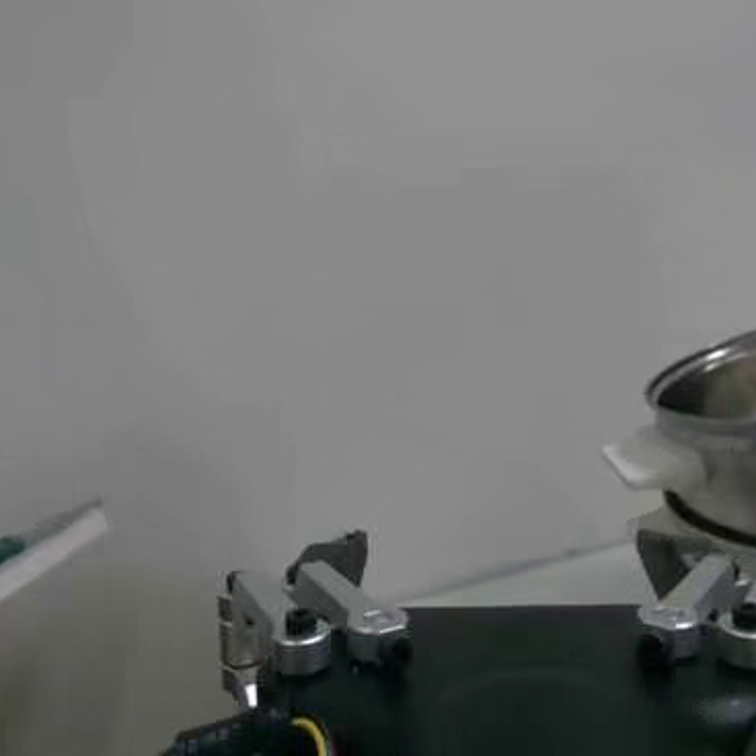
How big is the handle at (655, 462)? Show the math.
True size ≈ 4.1 cm
Edges: (623, 479), (685, 448)
Size in the image = √((685 - 623)² + (479 - 448)²) = 69 px
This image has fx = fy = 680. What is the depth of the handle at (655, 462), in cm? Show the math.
Depth = focal length × true size / size in the image = 680 × 4.1 / 69 = 40.4 cm
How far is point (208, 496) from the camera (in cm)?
70.3
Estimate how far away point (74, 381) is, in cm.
66.9
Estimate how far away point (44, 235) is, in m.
0.642
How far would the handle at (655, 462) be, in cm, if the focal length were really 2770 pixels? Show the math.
Depth = focal length × true size / size in the image = 2770 × 4.1 / 69 = 164.6 cm
